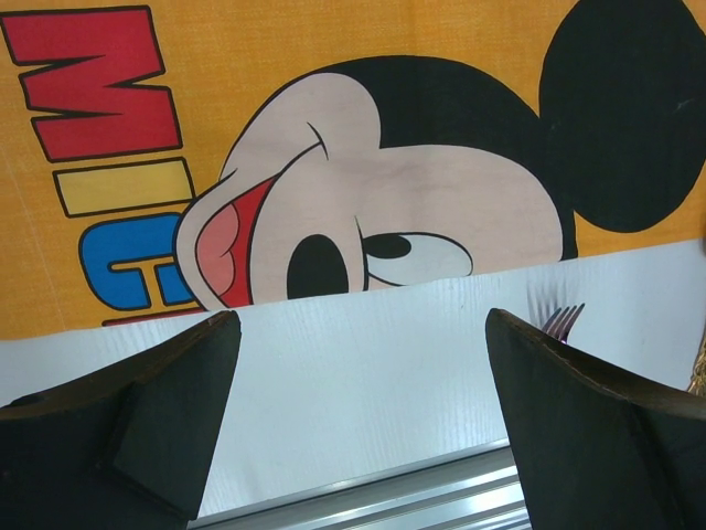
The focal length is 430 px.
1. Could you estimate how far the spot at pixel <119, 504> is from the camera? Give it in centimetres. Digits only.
7.8
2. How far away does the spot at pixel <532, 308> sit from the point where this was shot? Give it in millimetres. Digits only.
323
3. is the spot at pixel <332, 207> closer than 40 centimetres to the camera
yes
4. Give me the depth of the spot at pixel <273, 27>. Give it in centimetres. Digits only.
23.9
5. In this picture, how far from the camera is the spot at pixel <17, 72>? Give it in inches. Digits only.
8.9
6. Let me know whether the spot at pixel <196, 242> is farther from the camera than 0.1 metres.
yes
